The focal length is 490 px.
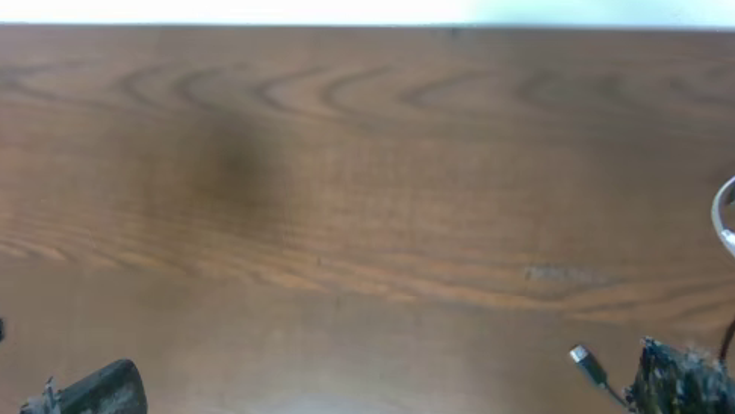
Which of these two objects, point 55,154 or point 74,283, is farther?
point 55,154

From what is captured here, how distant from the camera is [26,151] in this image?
2.226 feet

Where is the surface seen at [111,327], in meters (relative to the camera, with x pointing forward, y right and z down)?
(0.576, -0.302, 0.142)

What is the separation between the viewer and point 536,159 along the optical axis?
0.554 metres

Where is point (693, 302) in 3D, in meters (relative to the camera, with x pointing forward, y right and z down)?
(0.480, 0.327, 0.096)

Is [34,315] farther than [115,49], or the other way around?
[115,49]

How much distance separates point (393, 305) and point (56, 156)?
19.68 inches

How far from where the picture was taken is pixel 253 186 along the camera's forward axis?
0.603 m

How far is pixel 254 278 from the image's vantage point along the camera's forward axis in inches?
22.26

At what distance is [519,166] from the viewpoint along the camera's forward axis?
1.820 ft

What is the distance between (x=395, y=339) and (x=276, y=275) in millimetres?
155

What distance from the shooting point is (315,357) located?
52.5 cm

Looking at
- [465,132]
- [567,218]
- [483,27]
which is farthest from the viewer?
[483,27]

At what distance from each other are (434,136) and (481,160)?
0.205 ft

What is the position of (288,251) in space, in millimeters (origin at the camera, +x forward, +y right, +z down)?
(569, -91, 52)

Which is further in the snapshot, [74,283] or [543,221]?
[74,283]

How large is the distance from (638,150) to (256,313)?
46.3 centimetres

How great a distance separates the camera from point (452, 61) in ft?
2.004

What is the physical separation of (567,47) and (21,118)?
73.7 cm

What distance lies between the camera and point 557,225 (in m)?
0.527

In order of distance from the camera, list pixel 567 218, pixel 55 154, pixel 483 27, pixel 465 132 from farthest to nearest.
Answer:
pixel 55 154 > pixel 483 27 > pixel 465 132 > pixel 567 218

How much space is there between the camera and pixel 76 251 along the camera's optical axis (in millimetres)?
617

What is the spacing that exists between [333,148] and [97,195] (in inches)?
12.37
